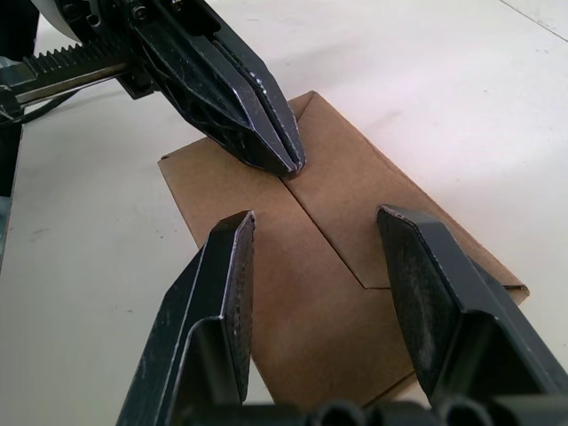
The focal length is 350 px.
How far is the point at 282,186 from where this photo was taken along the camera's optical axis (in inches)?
4.48

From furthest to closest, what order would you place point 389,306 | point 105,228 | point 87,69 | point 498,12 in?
point 498,12 → point 105,228 → point 87,69 → point 389,306

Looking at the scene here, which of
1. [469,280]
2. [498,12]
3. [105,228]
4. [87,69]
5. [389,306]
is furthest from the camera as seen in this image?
[498,12]

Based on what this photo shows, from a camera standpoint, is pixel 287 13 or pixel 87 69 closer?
pixel 87 69

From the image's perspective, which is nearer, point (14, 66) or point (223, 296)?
point (223, 296)

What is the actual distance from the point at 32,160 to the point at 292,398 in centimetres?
22.3

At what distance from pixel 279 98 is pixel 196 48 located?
0.030 meters

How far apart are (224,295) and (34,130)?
0.793 feet

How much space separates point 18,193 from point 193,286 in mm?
195

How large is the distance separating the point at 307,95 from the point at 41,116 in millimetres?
206

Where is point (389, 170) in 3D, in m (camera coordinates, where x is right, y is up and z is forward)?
(0.034, 0.012, 0.110)

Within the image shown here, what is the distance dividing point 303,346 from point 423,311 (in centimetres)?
3.0

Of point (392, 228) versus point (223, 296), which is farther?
point (392, 228)

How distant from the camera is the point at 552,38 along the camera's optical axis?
0.232m

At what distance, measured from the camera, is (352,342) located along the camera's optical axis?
8.3cm

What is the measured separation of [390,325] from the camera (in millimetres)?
84

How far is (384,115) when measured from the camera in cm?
20.4

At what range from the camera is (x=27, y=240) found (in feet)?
0.597

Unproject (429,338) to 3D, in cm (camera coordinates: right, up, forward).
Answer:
(2.9, -2.5, 6.7)

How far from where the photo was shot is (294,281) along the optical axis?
9.5 cm

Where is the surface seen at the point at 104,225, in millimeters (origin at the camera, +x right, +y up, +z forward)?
(-94, -8, 181)

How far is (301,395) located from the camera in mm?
78

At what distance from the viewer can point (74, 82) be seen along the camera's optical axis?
0.393ft
